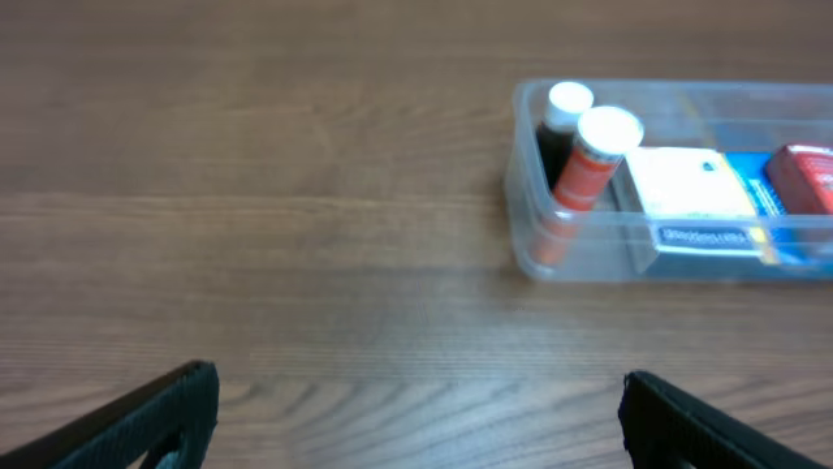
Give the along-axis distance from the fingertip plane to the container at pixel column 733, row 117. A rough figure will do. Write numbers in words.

twenty-eight centimetres

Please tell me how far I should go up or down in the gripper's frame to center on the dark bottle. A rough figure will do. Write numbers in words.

three centimetres up

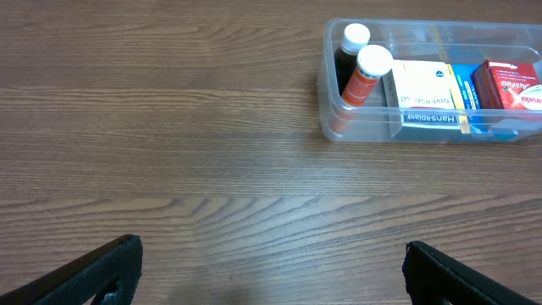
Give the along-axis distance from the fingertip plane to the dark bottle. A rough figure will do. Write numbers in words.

twenty-six centimetres

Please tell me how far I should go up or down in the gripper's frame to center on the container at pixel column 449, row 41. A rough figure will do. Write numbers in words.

five centimetres up

